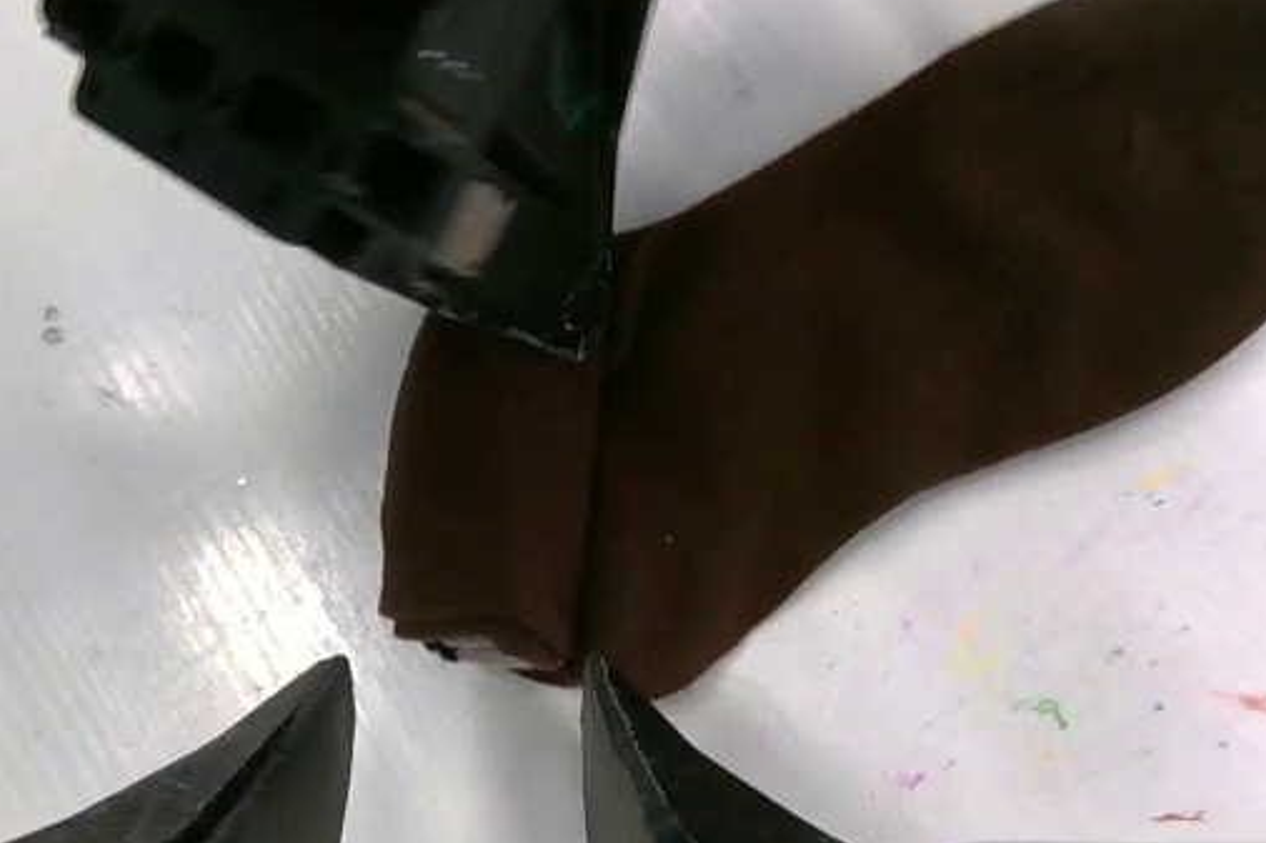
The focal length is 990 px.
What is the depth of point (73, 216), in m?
0.223
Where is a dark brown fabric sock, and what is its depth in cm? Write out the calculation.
Location: (1014, 251)
Opposite edges: (765, 167), (932, 484)
Size in pixels = √((932 - 765)² + (484 - 167)²) = 358 px
Actual size ≈ 7.3 cm
Depth = focal length × actual size / size in pixels = 990 × 7.3 / 358 = 20.2 cm
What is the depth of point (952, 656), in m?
0.197
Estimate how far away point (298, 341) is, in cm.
21.5
